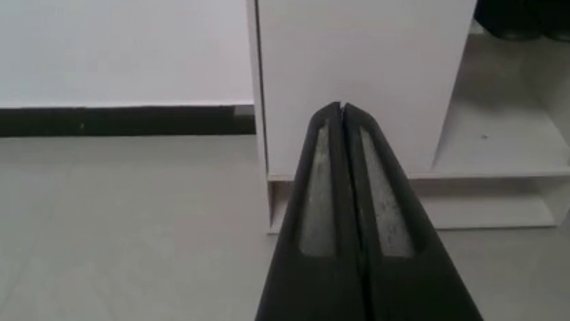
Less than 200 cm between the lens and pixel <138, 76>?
yes
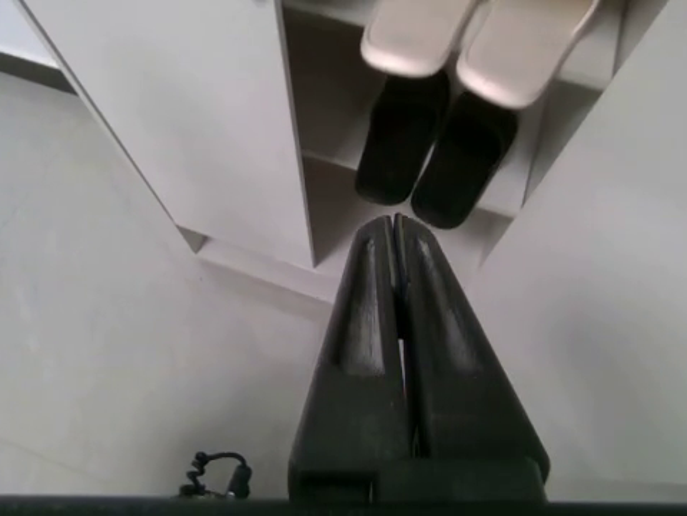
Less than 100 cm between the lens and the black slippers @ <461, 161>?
yes
